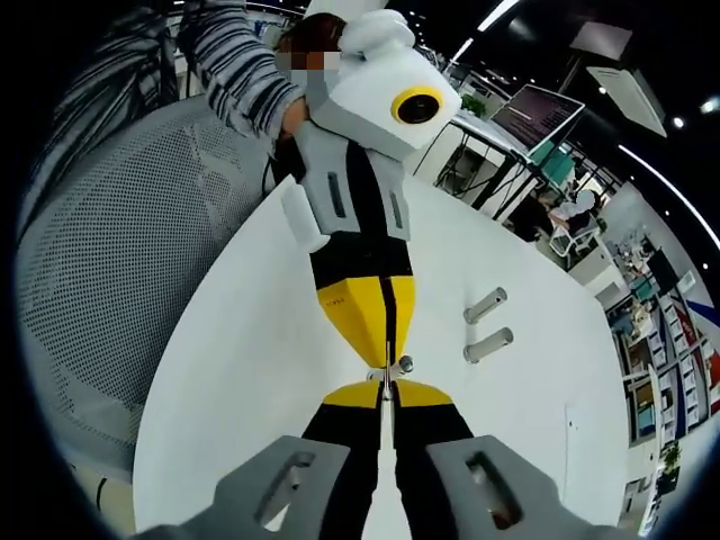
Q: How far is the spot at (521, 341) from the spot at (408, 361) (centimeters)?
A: 26.9
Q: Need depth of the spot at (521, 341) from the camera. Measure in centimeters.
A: 32.3
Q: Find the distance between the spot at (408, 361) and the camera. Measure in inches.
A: 6.5
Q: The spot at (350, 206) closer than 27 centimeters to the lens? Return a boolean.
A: True
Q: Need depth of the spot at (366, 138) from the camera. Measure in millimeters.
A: 122
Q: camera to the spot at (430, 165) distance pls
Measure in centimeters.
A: 180.4
